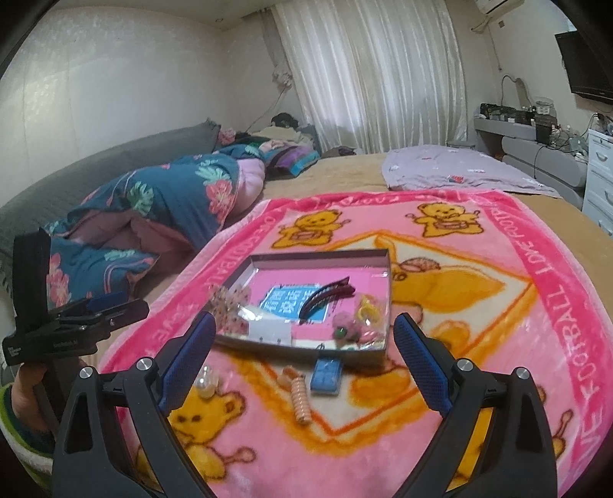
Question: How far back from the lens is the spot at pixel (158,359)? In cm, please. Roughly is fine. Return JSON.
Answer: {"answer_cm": 7}

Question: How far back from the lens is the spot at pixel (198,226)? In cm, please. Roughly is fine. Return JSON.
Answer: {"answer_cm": 63}

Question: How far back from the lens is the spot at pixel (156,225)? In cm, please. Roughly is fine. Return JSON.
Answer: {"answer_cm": 59}

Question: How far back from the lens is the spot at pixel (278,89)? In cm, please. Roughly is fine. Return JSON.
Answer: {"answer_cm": 240}

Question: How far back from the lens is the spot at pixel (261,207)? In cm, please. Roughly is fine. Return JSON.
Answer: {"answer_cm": 83}

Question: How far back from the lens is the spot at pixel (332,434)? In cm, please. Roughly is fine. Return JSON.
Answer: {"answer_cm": 19}

